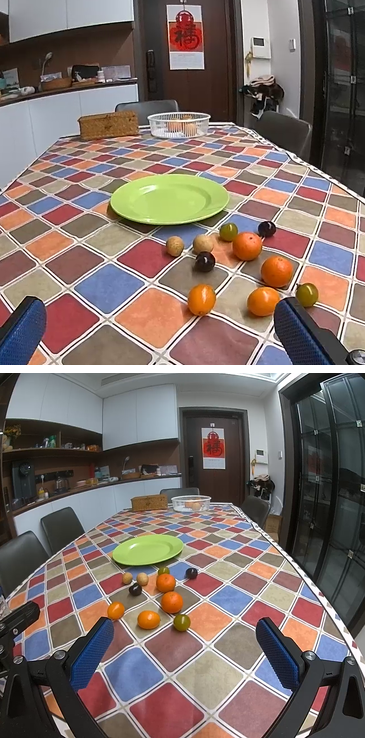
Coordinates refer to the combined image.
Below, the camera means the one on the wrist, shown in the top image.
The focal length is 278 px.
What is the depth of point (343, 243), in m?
0.38
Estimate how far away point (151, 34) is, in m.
2.16
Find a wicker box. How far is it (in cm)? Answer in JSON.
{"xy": [109, 125], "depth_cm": 111.5}
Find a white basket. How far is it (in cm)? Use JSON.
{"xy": [179, 125], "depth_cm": 100.0}
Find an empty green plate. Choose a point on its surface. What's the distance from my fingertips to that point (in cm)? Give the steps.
Where the fingertips would meet: at (159, 292), depth ≈ 13.1 cm
Empty green plate: at (170, 198), depth ≈ 54.4 cm
Forward = object depth - fingertip depth = 54.4 - 13.1 = 41.3 cm
Right of the fingertips ≈ 2.0 cm
Down from the fingertips ≈ -7.8 cm
Total distance = sqrt(forward^2 + right^2 + down^2) = sqrt(41.3^2 + 2.0^2 + (-7.8)^2) = 42.1 cm
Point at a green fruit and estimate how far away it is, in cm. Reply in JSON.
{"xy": [306, 294], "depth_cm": 27.1}
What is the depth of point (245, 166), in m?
0.72
